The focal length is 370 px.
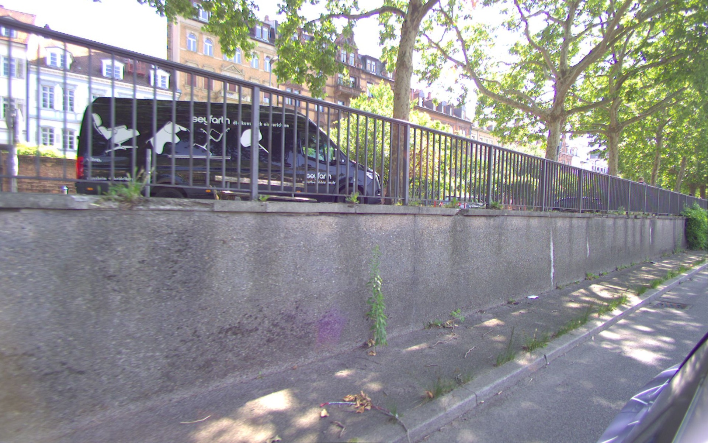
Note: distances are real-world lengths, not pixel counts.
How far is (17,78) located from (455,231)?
4478mm

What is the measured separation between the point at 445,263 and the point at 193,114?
11.1ft

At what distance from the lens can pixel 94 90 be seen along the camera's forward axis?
2.44 m

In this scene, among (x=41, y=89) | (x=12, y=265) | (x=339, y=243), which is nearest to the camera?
(x=12, y=265)

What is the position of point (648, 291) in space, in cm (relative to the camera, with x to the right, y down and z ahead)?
(577, 137, 706)

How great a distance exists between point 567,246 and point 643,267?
4.66 m

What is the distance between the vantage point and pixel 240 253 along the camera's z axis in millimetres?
2993

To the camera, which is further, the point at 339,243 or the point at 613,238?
the point at 613,238

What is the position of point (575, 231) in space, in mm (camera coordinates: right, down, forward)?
(4702, 284, 7628)

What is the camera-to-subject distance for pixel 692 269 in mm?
9952

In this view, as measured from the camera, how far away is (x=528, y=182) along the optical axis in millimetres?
6599

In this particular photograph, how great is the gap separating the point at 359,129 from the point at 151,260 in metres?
2.39

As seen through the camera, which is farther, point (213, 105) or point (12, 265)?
point (213, 105)

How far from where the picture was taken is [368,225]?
3.90 m

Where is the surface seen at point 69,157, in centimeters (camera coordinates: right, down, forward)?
(-182, -38, 239)

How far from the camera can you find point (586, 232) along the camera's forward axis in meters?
8.00

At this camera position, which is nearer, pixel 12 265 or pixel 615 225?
pixel 12 265

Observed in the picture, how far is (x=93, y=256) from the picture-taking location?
7.65 feet

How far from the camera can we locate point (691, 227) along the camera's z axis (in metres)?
16.3

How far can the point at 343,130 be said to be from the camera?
370 centimetres

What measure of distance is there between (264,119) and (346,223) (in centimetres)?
124

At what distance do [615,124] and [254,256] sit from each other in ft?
82.3

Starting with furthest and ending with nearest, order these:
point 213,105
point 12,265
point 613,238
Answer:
point 613,238 → point 213,105 → point 12,265
